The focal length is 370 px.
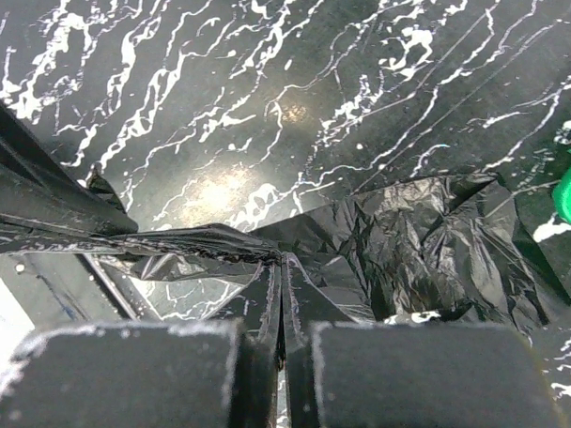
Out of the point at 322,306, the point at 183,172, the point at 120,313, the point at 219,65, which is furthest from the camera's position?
the point at 120,313

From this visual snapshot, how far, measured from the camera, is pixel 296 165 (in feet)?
1.16

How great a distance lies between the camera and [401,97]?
31.9 cm

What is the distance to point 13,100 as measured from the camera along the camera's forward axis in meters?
0.45

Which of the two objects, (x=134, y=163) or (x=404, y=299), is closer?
(x=404, y=299)

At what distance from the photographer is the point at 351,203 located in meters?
0.34

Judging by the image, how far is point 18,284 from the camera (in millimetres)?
473

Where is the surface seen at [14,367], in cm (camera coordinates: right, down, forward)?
(-2.4, 1.4, 3.2)

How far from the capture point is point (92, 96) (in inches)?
16.27

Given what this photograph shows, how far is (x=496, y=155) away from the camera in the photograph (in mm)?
302

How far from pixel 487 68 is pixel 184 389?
0.34m

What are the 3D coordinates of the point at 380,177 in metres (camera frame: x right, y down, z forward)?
(0.086, -0.033, 0.331)

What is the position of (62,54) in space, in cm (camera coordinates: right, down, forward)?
(-25.6, -18.3, 41.9)

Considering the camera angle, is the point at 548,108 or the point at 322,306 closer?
the point at 322,306

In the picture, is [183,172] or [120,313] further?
[120,313]

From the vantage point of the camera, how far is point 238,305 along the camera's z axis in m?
0.09

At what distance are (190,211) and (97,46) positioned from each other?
0.698ft

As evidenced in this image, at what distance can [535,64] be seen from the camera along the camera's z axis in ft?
0.94

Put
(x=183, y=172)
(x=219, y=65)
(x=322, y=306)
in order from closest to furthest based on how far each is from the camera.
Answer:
(x=322, y=306), (x=219, y=65), (x=183, y=172)

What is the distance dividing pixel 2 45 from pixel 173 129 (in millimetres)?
259

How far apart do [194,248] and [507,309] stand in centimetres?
28.6

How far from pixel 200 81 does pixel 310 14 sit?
125 millimetres

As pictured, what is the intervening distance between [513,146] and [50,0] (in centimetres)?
50.6
